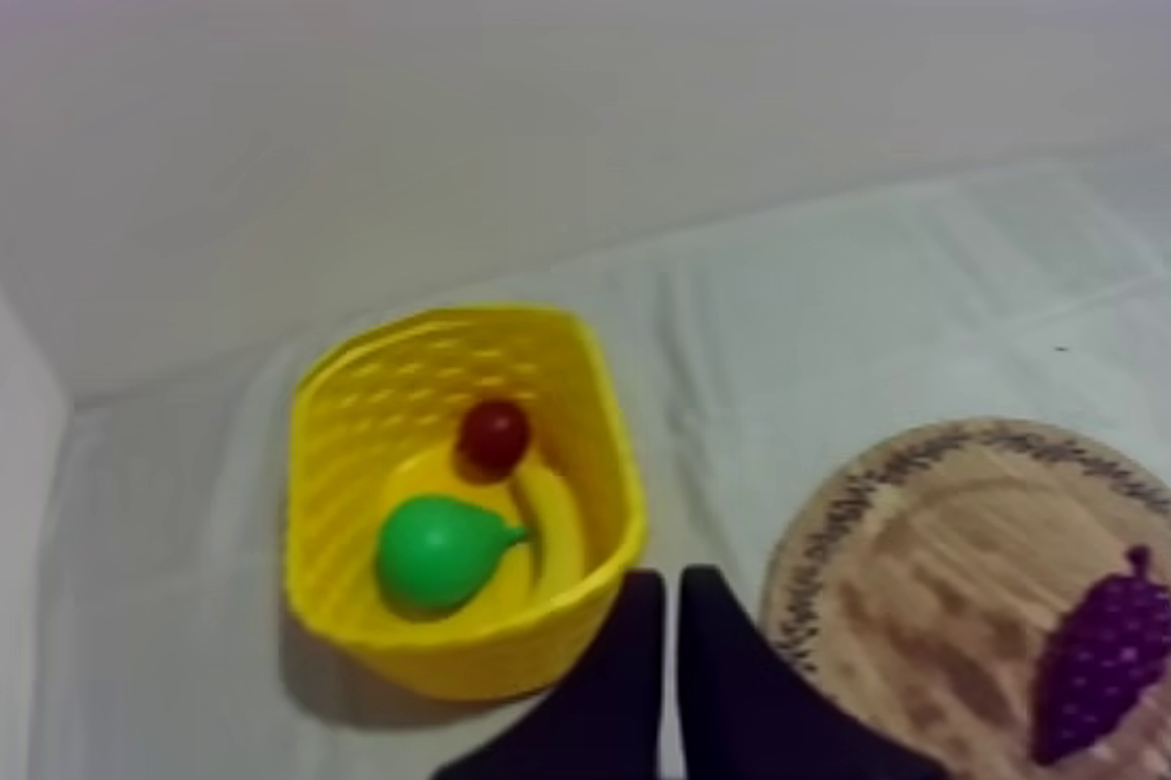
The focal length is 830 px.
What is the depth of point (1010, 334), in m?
0.611
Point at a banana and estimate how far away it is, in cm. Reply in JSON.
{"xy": [557, 511], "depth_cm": 50.7}
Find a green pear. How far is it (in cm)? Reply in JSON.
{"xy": [440, 551], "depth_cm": 44.7}
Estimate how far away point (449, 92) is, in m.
0.574
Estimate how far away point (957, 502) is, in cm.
51.0
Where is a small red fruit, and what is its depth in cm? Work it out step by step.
Position in the image: (496, 432)
Endpoints: (494, 398), (494, 481)
Span in pixels = 481 − 398 = 83 px
Actual span ≈ 5.5 cm
Distance = focal length × actual span / span in pixels = 830 × 5.5 / 83 = 55.0 cm
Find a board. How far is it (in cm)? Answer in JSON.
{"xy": [940, 577], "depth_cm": 47.7}
